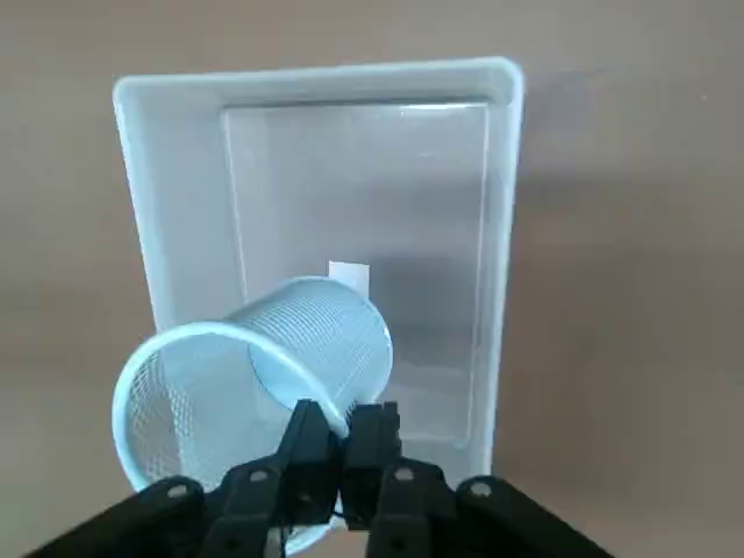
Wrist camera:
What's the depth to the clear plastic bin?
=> approximately 381 mm
